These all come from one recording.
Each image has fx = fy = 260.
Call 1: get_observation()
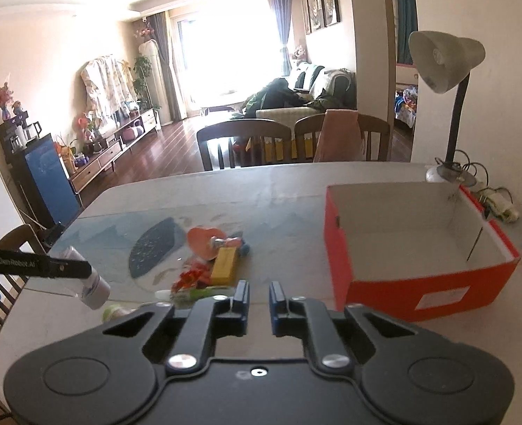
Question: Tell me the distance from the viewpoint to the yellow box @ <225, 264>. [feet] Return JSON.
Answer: {"value_ft": 1.3}

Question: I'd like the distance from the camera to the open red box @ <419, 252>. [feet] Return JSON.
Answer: {"value_ft": 1.3}

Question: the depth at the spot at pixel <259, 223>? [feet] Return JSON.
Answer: {"value_ft": 1.8}

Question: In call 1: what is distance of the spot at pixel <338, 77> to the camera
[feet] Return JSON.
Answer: {"value_ft": 6.1}

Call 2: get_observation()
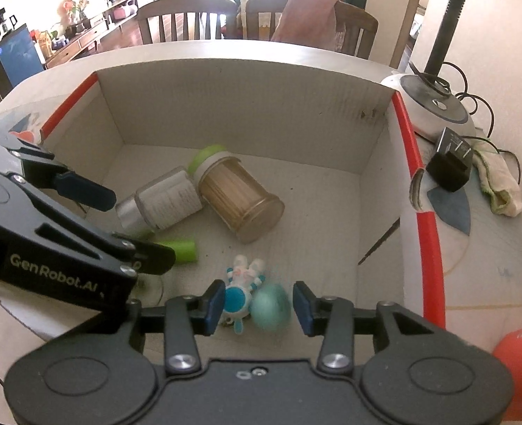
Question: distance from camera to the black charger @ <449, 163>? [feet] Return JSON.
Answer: {"value_ft": 0.8}

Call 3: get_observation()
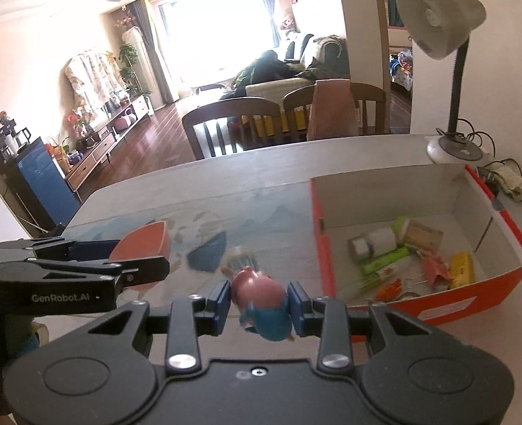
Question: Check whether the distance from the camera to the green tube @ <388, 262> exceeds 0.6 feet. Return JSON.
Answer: {"value": true}

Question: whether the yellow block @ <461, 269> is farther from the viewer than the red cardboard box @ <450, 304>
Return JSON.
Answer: {"value": true}

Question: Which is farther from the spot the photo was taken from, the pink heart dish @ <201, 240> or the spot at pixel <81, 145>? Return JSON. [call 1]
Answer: {"value": "spot at pixel <81, 145>"}

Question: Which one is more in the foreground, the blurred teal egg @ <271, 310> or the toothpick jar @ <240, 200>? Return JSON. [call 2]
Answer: {"value": "blurred teal egg"}

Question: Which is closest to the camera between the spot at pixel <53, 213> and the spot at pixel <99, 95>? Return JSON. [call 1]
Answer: {"value": "spot at pixel <53, 213>"}

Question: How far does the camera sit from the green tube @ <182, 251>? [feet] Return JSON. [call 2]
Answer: {"value_ft": 0.6}

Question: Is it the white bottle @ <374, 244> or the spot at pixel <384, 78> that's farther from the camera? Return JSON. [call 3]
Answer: {"value": "spot at pixel <384, 78>"}

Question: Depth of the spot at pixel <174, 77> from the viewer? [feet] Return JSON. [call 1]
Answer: {"value_ft": 13.6}

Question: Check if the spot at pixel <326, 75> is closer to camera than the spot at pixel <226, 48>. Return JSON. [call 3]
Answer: {"value": true}

